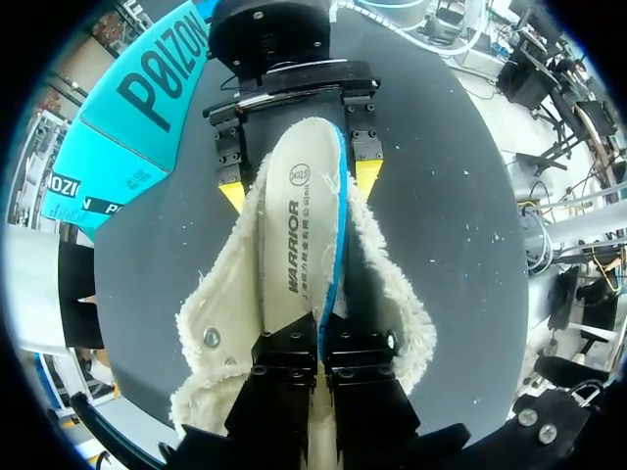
1. the half-out insole at 295,224 further from lens than the point at 387,175
No.
2. how far is it the point at 247,93 to the half-out insole at 295,224
(Unit: inches) Reply in plain English.
Measured in 3D, the distance from the point at 247,93 to the half-out insole at 295,224 is 4.4 inches.
3. Tell me how far into the scene the point at 193,264 sits, measured from the camera. (Unit: inches) Reply in plain English.
The depth of the point at 193,264 is 6.9 inches.
4. What's the depth to the point at 453,196 (inches)? Reply in plain English.
From where the picture was taken, the point at 453,196 is about 6.1 inches away.
